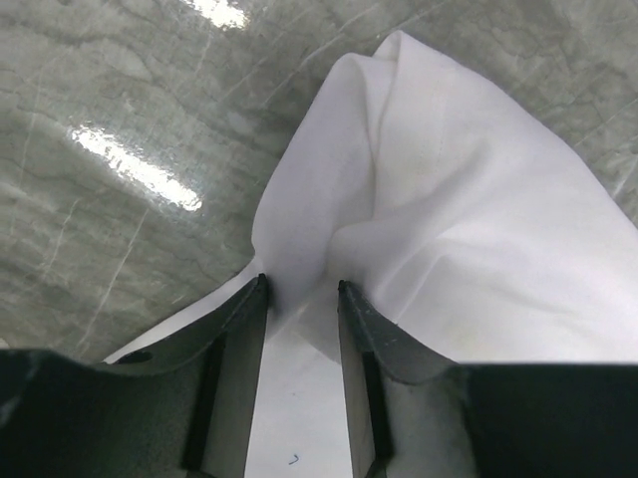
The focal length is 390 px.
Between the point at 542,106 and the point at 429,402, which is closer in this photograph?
the point at 429,402

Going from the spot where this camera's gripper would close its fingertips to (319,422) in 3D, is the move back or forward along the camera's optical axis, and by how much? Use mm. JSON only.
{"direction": "forward", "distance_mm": 48}

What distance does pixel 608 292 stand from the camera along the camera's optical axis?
17.9 cm

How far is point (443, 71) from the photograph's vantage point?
133mm

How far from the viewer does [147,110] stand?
129 millimetres

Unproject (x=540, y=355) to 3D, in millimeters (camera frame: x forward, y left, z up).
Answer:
(192, -111, -56)

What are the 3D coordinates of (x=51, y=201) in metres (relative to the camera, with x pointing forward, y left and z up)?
(0.137, 0.094, 0.014)

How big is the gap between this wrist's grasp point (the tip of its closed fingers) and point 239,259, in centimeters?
2.8

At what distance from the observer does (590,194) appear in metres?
0.159

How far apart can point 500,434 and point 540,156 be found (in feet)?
0.482

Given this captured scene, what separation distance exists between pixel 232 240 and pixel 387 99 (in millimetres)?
77

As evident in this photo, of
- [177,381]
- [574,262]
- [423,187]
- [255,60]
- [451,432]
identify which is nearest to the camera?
[451,432]

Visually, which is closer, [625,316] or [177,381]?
[177,381]

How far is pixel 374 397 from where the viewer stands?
0.195 feet

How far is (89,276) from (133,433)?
117mm

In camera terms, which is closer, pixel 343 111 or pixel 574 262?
pixel 343 111

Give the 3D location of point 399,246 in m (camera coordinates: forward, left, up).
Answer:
(0.156, -0.033, -0.002)

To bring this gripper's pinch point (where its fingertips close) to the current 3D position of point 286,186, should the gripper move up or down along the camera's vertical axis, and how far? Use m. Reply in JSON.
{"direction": "up", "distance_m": 0.038}

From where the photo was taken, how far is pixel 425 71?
0.435 ft

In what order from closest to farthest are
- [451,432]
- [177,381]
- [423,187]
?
[451,432] → [177,381] → [423,187]

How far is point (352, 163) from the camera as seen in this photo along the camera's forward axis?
0.143m

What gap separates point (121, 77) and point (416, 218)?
11.4cm

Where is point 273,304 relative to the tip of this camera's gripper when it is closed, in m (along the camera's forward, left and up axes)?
(0.013, 0.012, -0.008)

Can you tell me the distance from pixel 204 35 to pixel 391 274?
110 mm

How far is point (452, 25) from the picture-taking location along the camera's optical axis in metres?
0.130

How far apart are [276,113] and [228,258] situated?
0.192 feet

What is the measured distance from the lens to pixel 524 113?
14.2cm
